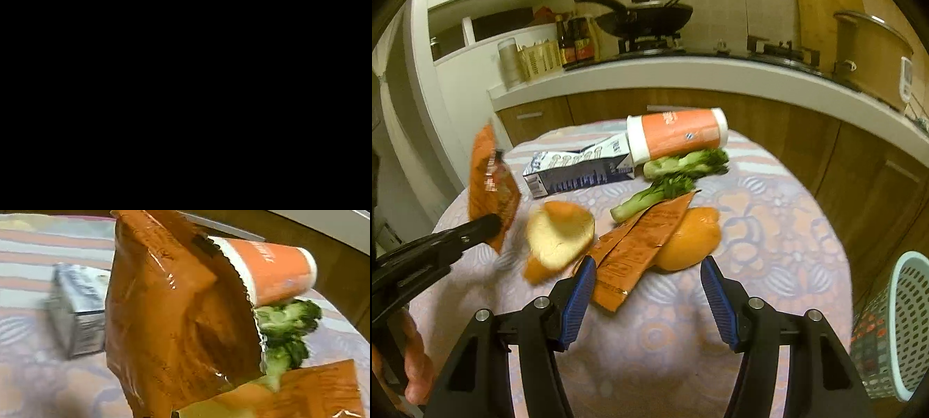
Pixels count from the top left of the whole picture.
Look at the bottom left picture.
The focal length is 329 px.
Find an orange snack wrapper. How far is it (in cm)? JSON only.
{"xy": [178, 316], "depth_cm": 10.1}
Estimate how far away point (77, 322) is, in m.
0.180
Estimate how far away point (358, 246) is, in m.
0.394
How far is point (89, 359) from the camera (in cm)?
20.8
